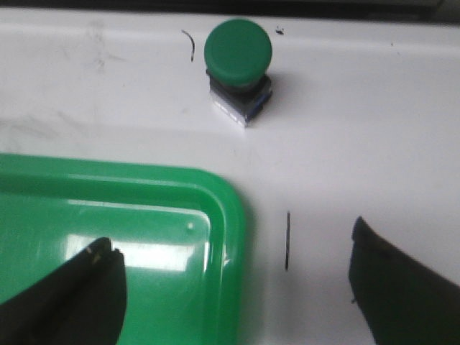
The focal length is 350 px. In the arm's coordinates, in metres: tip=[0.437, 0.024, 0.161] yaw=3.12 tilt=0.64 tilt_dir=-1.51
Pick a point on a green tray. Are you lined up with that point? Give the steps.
Green tray: pixel (175, 219)
Where the gripper would land if lowered straight down: (248, 262)
Gap right in the picture: about -0.051 m
Gap up in the picture: about 0.030 m
Picture right, in the arm's axes = (cos(yaw), sin(yaw)) = (cos(3.12), sin(3.12)) = (-1.000, 0.022)
Picture up, in the arm's axes = (-sin(yaw), cos(yaw)) = (-0.022, -1.000)
Move = gap right * picture right + gap up * picture up = -0.051 * (-1.000, 0.022) + 0.030 * (-0.022, -1.000) = (0.050, -0.031) m
New position = tip + move = (0.437, 0.024) + (0.050, -0.031) = (0.487, -0.007) m
Length of the move = sqrt(0.050^2 + (-0.031)^2) = 0.059 m
Lined up (within 0.02 m)? 0.059 >= 0.02, so no
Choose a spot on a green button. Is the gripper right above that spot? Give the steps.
Green button: pixel (238, 44)
Where the gripper would land if lowered straight down: (248, 262)
Gap right in the picture: about 0.001 m
Gap up in the picture: about 0.119 m
Picture right, in the arm's axes = (cos(yaw), sin(yaw)) = (cos(3.12), sin(3.12)) = (-1.000, 0.022)
Picture up, in the arm's axes = (-sin(yaw), cos(yaw)) = (-0.022, -1.000)
Move = gap right * picture right + gap up * picture up = 0.001 * (-1.000, 0.022) + 0.119 * (-0.022, -1.000) = (-0.004, -0.119) m
New position = tip + move = (0.437, 0.024) + (-0.004, -0.119) = (0.433, -0.095) m
Length of the move = sqrt((-0.004)^2 + (-0.119)^2) = 0.119 m
Lined up (within 0.02 m)? 0.119 >= 0.02, so no
